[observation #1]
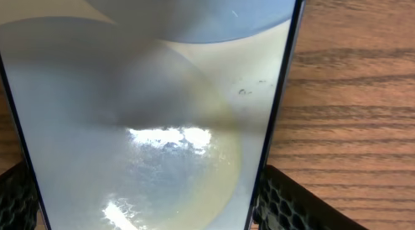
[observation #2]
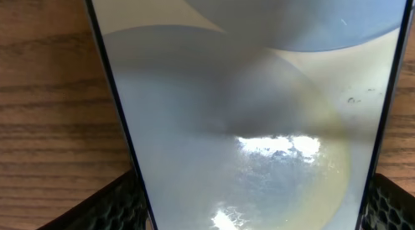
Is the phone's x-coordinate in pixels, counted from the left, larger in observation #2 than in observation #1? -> yes
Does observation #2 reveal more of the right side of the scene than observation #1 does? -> no
